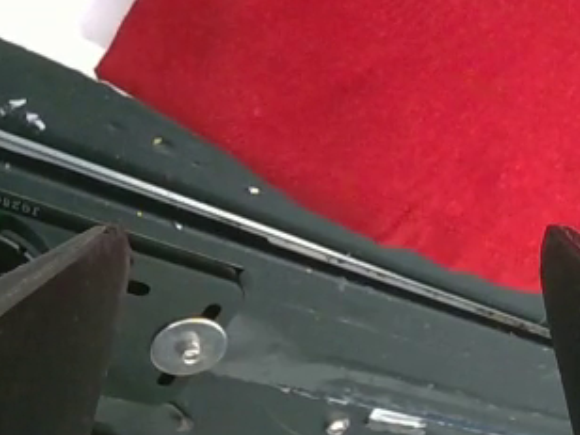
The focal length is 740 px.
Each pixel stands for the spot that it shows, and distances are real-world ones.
Prompt: how far between pixel x=392, y=262 and pixel x=526, y=106
Response: 3.5 in

Prompt: the depth at pixel x=526, y=106?
Response: 10.8 in

Prompt: What's the distance to pixel x=516, y=14 from the camera position?
Response: 9.9 in

